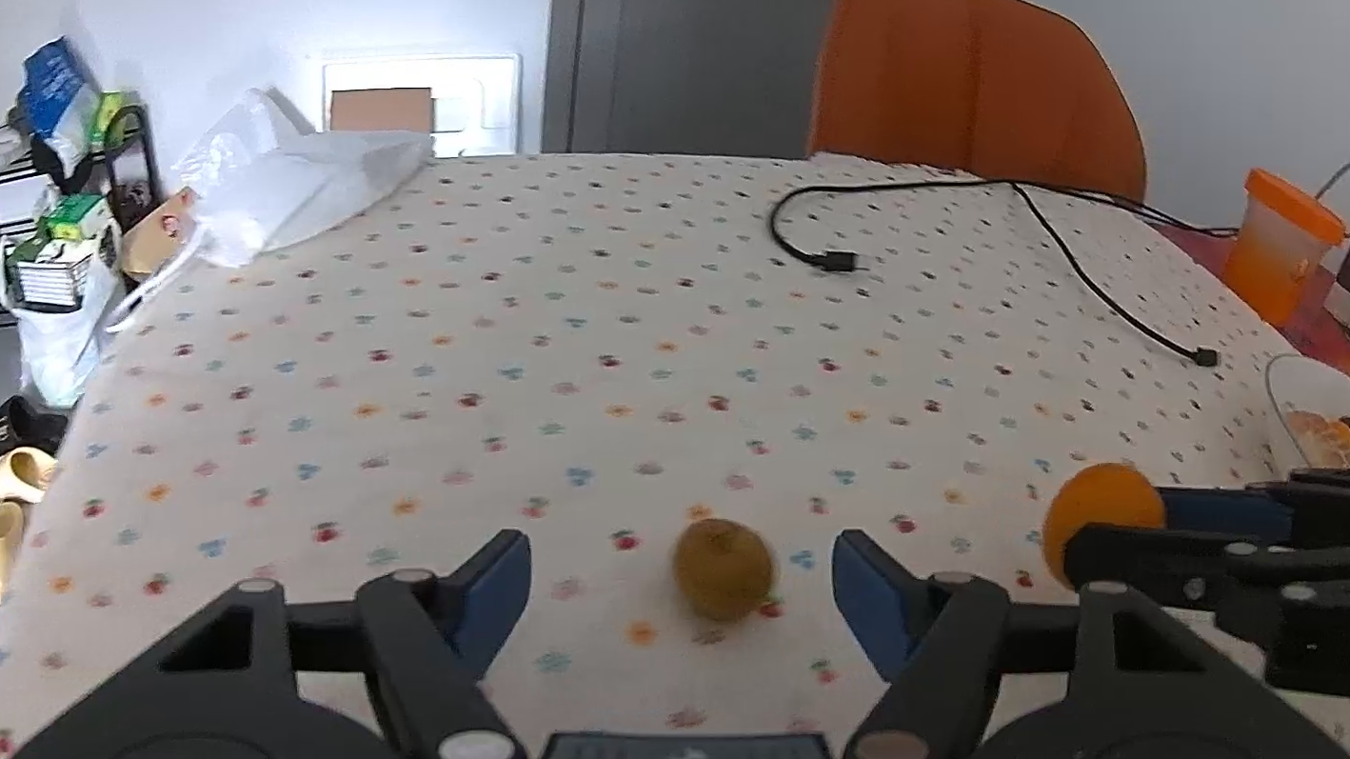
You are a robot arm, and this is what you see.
Ignore everything else; how wide is the small yellow fruit near <723, 566>? 1.0 inches
Straight-line distance, the orange near <1109, 493> to the small yellow fruit near <723, 566>? 4.1 inches
